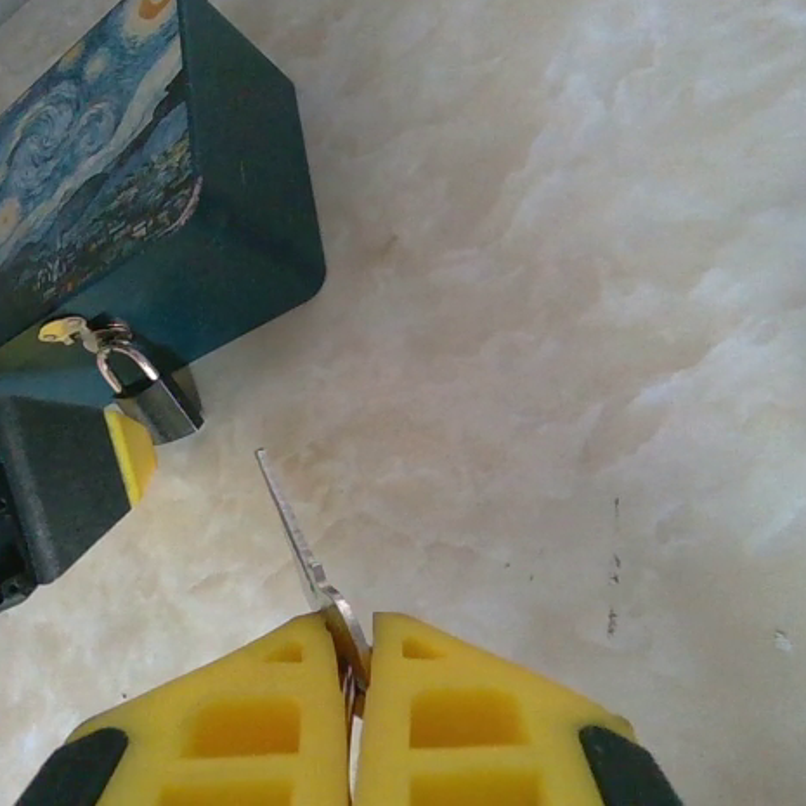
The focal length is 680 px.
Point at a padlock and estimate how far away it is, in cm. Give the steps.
Position in the image: (155, 403)
Edge pixels: (98, 349), (189, 435)
Size in pixels = sqrt((189 - 98)**2 + (435 - 349)**2) = 125 px
Physical size ~ 5.2 cm
Depth = focal length * physical size / size in pixels = 680 * 5.2 / 125 = 28.3 cm
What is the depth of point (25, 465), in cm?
20.9
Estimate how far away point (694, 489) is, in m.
0.184
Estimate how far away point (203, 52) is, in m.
0.251
